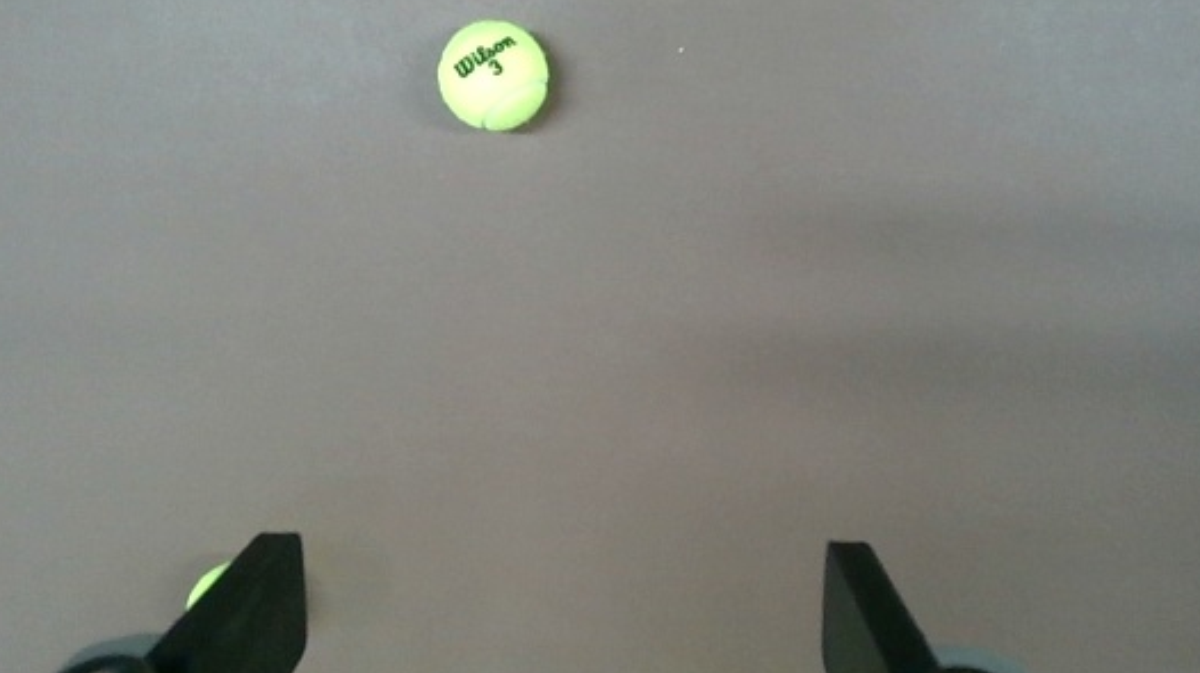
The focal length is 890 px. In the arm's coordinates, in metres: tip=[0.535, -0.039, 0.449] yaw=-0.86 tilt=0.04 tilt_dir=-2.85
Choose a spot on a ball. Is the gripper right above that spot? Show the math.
Ball: pixel (493, 65)
Where the gripper would land: (618, 262)
Gap right in the image ≈ -0.072 m
Gap up in the image ≈ 0.131 m
Image right, in the arm's axes = (cos(yaw), sin(yaw)) = (cos(-0.86), sin(-0.86)) = (0.652, -0.758)
Image up, in the arm's axes = (-sin(yaw), cos(yaw)) = (0.758, 0.652)
Move = gap right × image right + gap up × image up = -0.072 × (0.652, -0.758) + 0.131 × (0.758, 0.652) = (0.052, 0.140) m
New position = tip + move = (0.535, -0.039) + (0.052, 0.140) = (0.587, 0.101) m
Distance to move = √(0.052² + 0.140²) = 0.149 m
Lined up (within 0.02 m)? 0.149 ≥ 0.02, so no
